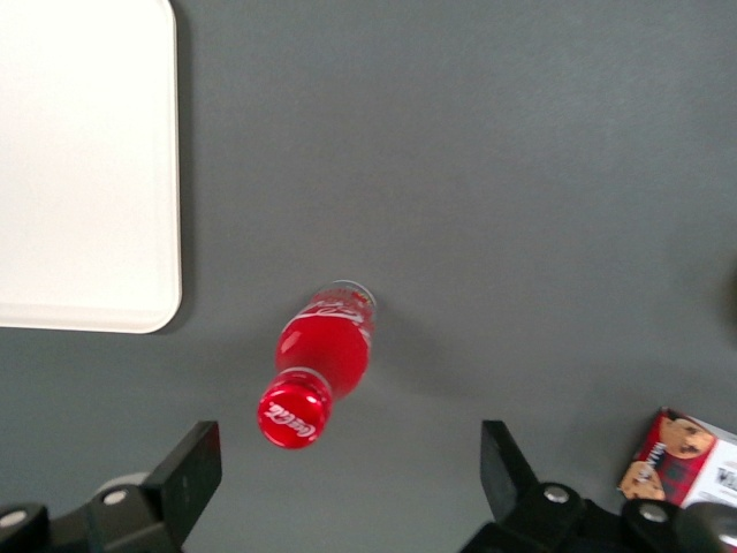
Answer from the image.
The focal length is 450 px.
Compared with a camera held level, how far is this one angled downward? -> 82 degrees
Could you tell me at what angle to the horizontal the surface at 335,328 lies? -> 73 degrees
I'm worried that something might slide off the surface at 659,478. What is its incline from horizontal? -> 62 degrees
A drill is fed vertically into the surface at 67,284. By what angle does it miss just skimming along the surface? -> 90 degrees
